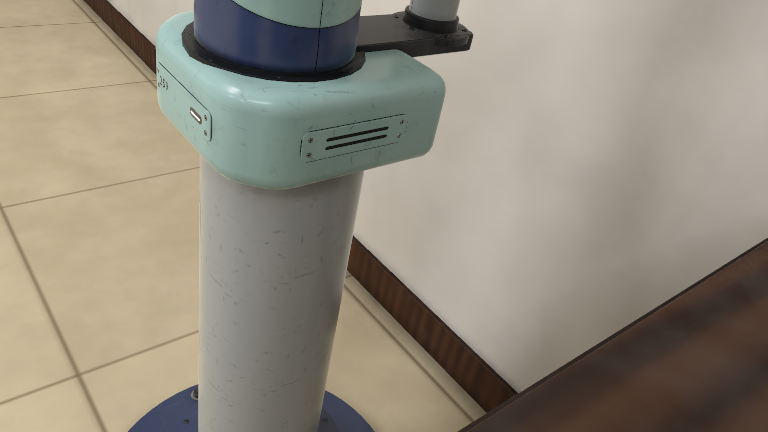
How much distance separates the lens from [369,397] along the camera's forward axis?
1.246m

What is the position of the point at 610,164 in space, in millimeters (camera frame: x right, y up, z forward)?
(335, 76, 917)

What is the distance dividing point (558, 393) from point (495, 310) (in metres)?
0.935

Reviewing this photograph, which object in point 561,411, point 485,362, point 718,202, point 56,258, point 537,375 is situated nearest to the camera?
point 561,411

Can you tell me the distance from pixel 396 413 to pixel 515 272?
14.69 inches

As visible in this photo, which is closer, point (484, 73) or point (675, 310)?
point (675, 310)

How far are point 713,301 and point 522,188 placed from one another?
72.7 centimetres

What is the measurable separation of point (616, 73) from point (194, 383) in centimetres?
92.9

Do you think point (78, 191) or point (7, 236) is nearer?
point (7, 236)

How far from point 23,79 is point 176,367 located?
4.552 feet

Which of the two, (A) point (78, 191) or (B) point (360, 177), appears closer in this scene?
(B) point (360, 177)

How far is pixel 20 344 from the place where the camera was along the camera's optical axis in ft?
3.953

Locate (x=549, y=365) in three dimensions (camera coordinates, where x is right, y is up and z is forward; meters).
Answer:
(0.296, -0.267, 1.109)

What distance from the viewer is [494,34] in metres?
1.027

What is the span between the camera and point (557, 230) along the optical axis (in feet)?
3.356

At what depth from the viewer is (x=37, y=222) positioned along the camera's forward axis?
1.503m

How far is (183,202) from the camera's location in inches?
65.73

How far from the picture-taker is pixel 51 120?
1.894 m

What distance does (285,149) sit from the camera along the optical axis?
19.81 inches

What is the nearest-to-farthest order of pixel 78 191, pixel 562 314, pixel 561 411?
pixel 561 411 < pixel 562 314 < pixel 78 191

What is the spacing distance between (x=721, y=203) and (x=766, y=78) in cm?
16.4

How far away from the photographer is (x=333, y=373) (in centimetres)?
128.0

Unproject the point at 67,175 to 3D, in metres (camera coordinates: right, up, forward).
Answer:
(-0.856, 0.110, 1.679)
